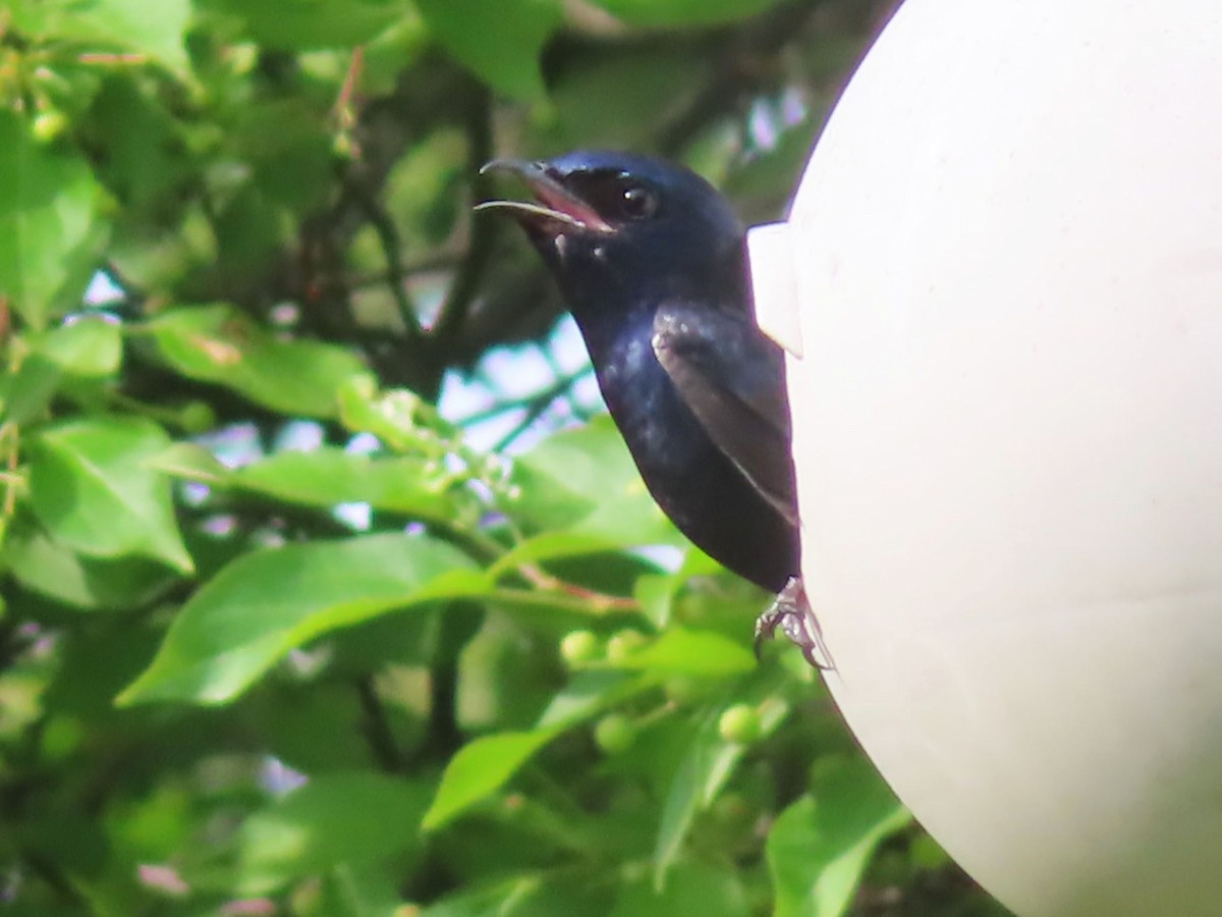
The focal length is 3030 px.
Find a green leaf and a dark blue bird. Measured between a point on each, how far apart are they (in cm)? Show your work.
Green leaf: pixel (292, 610), depth ≈ 51.7 cm
Dark blue bird: pixel (676, 353), depth ≈ 51.1 cm
Gap in the image plane ≈ 7.9 cm
Depth gap = 51.7 − 51.1 = 0.6 cm
Distance = √(gap in the image plane² + depth gap²) = √(7.9² + 0.6²) = 7.9 cm
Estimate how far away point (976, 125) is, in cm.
38.1
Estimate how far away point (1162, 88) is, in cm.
37.1
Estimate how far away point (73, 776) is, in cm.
67.6
